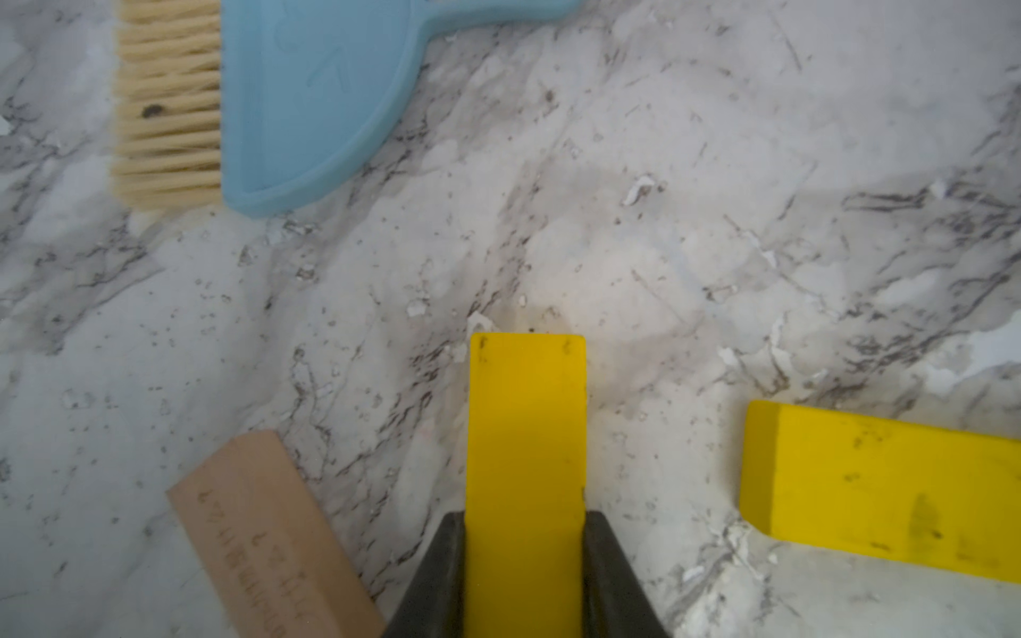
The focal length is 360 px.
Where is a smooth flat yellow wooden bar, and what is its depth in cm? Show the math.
Position in the image: (525, 426)
Edge pixels: (466, 484), (584, 487)
Apparent span = sqrt((584 - 466)^2 + (487 - 484)^2) = 118 px
Actual span ≈ 2.8 cm
Distance = focal length * actual span / apparent span = 360 * 2.8 / 118 = 8.5 cm
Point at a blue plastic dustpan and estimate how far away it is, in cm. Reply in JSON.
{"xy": [320, 100], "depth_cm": 11.5}
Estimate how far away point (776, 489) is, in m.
0.086
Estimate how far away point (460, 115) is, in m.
0.116
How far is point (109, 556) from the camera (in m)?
0.113
